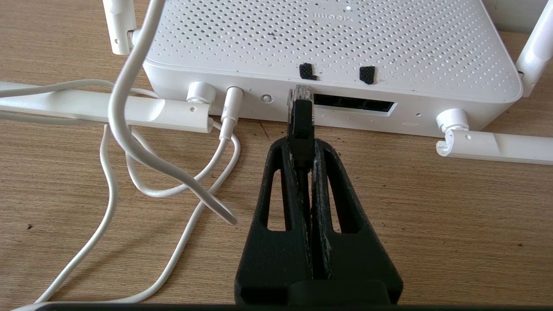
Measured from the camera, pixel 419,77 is 15 centimeters away.
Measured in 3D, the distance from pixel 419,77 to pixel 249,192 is 11 centimeters.
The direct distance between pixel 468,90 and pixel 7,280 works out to 24 centimeters.
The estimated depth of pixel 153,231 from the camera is 13 centimeters.
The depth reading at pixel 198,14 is 16 centimeters.
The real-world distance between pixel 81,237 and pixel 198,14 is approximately 13 centimeters.
